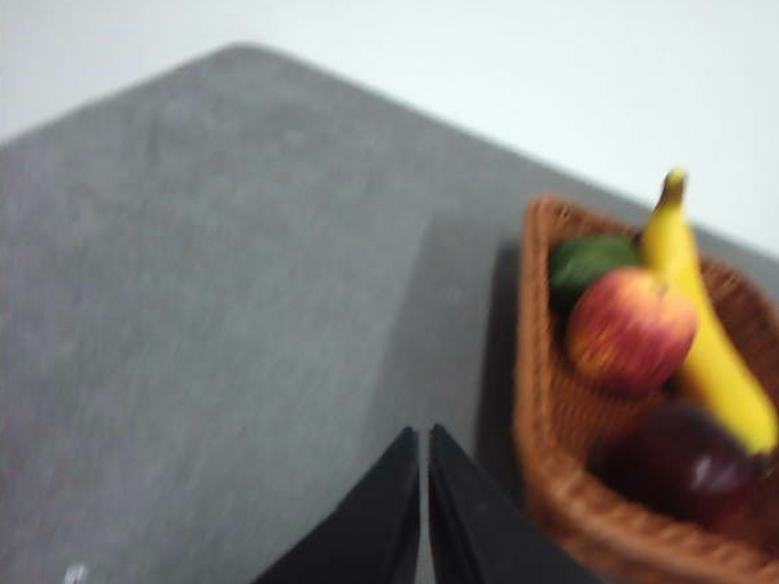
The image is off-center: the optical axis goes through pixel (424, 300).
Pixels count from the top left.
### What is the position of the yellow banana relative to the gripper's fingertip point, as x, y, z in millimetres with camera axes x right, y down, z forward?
[180, -13, 266]

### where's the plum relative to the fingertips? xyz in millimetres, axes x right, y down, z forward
[112, 42, 138]

